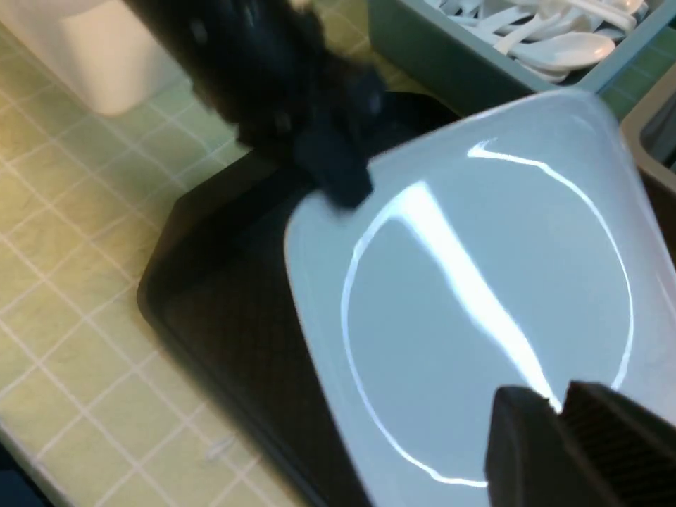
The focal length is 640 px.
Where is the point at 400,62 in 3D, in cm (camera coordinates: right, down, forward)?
(5.1, -15.6, 52.6)

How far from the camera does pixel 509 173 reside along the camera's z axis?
13.25 inches

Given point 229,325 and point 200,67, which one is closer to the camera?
point 200,67

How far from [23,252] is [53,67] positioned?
152mm

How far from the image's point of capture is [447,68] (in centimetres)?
47.8

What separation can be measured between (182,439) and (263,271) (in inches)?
4.82

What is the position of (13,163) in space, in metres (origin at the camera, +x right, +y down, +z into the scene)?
(-0.237, -0.066, 0.463)

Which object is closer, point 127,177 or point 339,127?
point 339,127

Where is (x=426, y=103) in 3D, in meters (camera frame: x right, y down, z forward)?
(0.067, -0.114, 0.493)

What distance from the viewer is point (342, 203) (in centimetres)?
30.8

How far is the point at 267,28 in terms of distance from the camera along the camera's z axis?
0.280 m

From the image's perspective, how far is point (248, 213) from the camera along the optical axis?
1.475ft

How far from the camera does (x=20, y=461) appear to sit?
1.214 feet

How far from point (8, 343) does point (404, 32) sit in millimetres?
352

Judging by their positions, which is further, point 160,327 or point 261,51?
point 160,327

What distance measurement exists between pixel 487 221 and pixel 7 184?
337 mm

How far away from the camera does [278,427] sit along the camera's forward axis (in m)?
0.375

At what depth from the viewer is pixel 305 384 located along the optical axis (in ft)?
1.286

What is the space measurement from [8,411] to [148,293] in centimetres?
10.6

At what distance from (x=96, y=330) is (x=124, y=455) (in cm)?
8.3

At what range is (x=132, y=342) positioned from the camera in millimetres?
400
